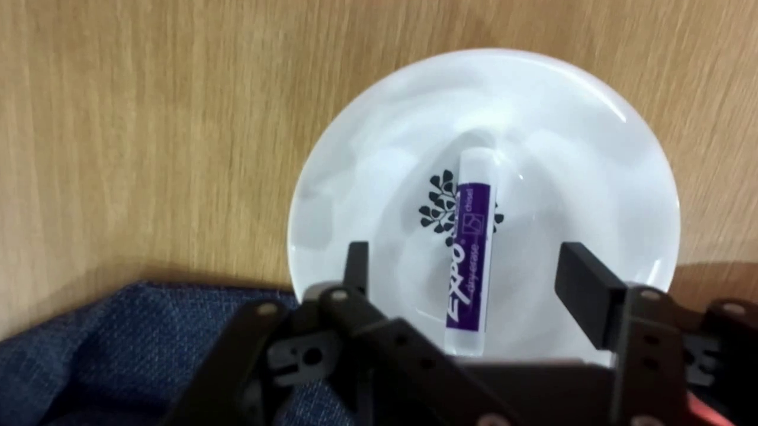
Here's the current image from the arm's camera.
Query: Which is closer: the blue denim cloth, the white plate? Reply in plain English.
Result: The white plate is nearer.
